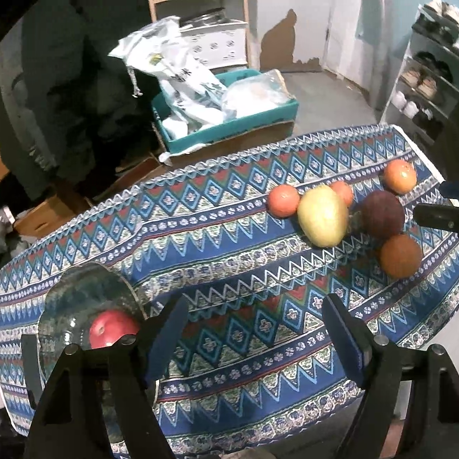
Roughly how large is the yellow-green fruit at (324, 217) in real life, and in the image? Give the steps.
Real size ~ 7.8 cm
Endpoints: (310, 189), (337, 244)
Apparent size = sqrt((337 - 310)**2 + (244 - 189)**2) = 61 px
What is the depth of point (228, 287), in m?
0.256
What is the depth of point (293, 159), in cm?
33.9
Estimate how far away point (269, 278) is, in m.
0.269
